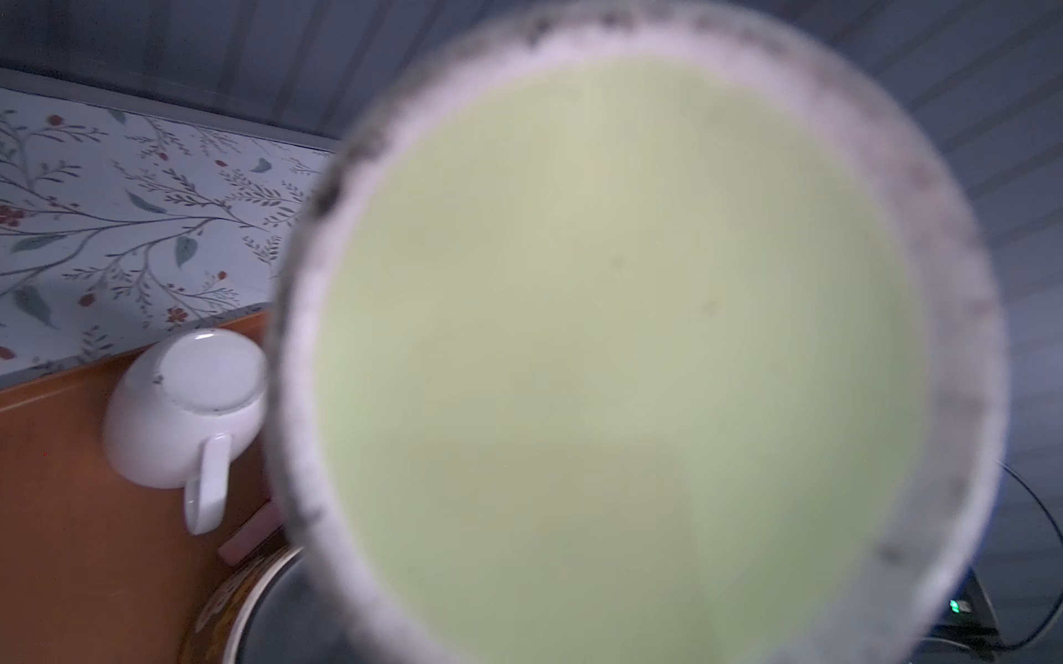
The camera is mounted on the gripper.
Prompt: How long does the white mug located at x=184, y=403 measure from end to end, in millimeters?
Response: 115 millimeters

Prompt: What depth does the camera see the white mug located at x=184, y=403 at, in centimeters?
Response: 20.3 centimeters

